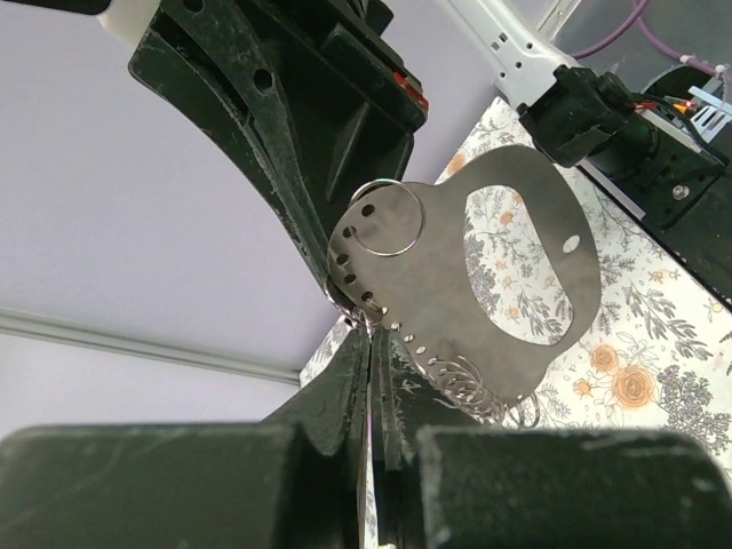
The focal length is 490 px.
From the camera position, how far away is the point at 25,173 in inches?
28.05

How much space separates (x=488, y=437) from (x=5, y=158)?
851 mm

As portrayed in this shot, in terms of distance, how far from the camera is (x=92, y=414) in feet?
2.71

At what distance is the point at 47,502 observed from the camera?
31mm

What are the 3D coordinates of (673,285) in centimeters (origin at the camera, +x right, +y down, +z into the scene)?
(29.1, 1.0, 45.1)

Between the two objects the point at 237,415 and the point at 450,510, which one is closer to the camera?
the point at 450,510

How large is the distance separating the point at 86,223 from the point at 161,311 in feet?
0.71

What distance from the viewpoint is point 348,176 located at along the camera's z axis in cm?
18.2

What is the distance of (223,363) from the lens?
3.364 feet

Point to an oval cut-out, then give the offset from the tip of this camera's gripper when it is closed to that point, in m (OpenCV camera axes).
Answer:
(512, 268), offset (0.188, -0.029, 0.484)

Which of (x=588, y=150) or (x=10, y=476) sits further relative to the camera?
(x=588, y=150)

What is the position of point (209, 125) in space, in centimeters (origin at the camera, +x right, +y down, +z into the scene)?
(-5.7, -5.5, 18.3)

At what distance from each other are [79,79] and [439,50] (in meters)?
0.49

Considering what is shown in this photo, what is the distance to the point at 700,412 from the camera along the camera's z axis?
0.40 m

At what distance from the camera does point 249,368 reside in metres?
1.05

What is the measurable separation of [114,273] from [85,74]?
0.33 m

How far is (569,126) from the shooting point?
44.3 cm
